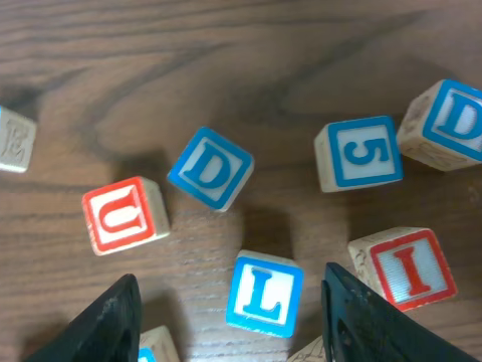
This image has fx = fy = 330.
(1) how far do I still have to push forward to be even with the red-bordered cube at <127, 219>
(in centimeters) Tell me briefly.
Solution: Something like 5.8 cm.
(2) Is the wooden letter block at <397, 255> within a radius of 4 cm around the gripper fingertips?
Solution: No.
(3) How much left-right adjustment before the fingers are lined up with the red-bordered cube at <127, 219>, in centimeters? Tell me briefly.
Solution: My estimate is 4.5 cm left.
